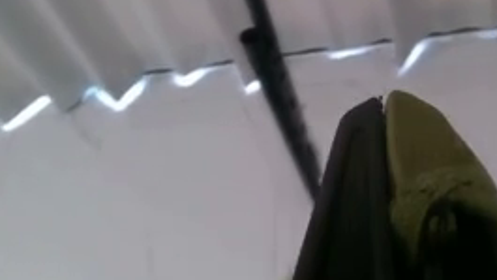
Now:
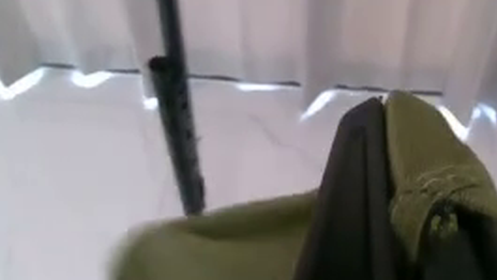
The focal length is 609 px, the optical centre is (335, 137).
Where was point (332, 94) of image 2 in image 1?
[426, 44]
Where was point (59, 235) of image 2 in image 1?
[191, 229]
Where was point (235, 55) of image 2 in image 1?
[321, 26]
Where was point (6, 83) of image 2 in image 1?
[116, 97]
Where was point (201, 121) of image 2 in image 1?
[302, 91]
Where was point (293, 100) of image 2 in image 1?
[387, 57]
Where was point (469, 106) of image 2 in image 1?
out of view
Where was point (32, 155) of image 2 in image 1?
[153, 159]
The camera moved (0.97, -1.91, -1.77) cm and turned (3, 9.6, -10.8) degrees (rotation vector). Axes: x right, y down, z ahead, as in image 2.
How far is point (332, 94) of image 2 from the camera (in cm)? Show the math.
Match in image 1: (426, 44)
Lens distortion: small
Corrected for the turn = (426, 44) rotated by (-3, -9.6, 10.8) degrees = (336, 86)
Disparity in y = 86 - 94 = -8 px, too small to triangulate
Estimated depth ≈ 164.0 cm
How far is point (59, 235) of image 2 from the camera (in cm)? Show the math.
Match in image 1: (191, 229)
Lens distortion: small
Corrected for the turn = (191, 229) rotated by (-3, -9.6, 10.8) degrees = (57, 227)
Disparity in y = 227 - 235 = -8 px, too small to triangulate
Estimated depth ≈ 133.9 cm
